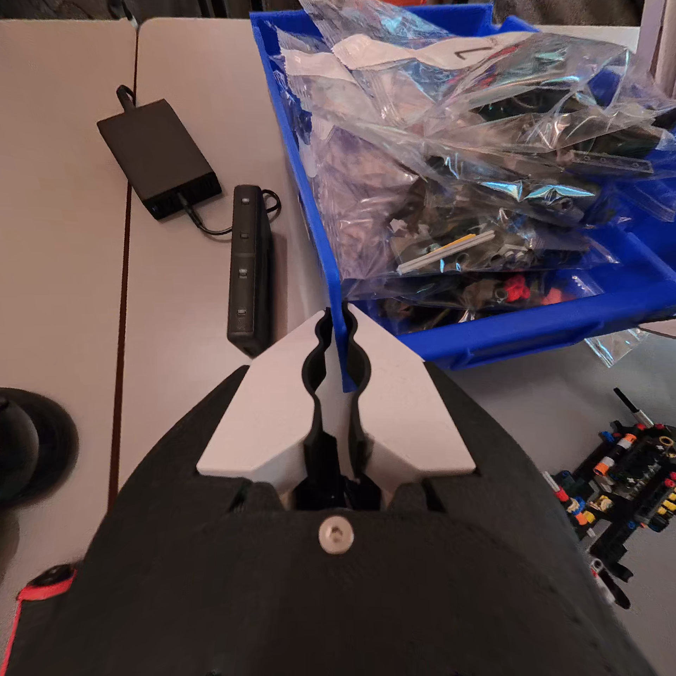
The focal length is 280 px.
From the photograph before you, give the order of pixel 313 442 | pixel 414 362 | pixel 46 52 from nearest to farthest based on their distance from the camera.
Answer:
pixel 313 442, pixel 414 362, pixel 46 52

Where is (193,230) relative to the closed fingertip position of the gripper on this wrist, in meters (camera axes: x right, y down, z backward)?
(-0.141, -0.089, -0.125)

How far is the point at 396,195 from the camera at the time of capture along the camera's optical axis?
13.8cm

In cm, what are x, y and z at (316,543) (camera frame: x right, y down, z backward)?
(-0.4, 3.5, -4.9)

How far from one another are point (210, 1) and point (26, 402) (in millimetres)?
2195

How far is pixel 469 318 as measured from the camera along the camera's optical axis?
163 millimetres

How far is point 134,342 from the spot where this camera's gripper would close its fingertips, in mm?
201

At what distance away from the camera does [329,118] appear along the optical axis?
5.69 inches

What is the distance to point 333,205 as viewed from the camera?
140 mm

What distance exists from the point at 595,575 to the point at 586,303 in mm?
190

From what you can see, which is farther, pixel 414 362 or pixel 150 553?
pixel 414 362

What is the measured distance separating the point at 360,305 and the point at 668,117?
173 millimetres

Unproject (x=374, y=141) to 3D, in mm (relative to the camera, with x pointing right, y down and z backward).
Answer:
(18, -96, -138)

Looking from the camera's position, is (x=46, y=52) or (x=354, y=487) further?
(x=46, y=52)

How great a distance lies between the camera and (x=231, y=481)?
6.1cm

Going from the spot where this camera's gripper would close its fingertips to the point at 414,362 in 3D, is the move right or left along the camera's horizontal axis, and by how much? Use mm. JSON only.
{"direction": "right", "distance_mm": 26}

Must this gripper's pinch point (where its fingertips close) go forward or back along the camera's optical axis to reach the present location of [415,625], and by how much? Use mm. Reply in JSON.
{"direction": "back", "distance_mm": 112}

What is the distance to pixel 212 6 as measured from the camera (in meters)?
1.343

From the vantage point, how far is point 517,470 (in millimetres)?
63

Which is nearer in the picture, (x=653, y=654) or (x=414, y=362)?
(x=414, y=362)

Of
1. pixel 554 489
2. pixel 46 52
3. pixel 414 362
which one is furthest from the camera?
pixel 46 52

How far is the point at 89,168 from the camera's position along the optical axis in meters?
0.285

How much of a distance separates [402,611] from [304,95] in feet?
0.684

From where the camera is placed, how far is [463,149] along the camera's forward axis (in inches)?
5.40

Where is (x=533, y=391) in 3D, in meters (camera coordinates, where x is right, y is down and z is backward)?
(0.182, 0.050, -0.264)

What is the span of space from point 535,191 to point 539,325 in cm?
6.7

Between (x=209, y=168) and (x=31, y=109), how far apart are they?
0.722ft
